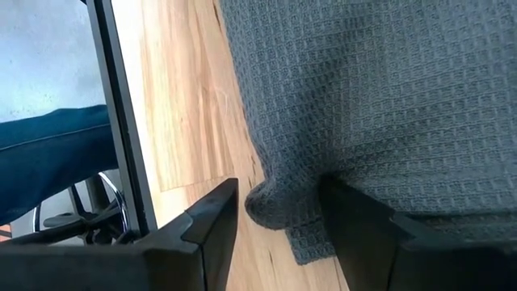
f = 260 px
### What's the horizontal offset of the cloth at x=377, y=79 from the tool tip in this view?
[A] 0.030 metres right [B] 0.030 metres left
A

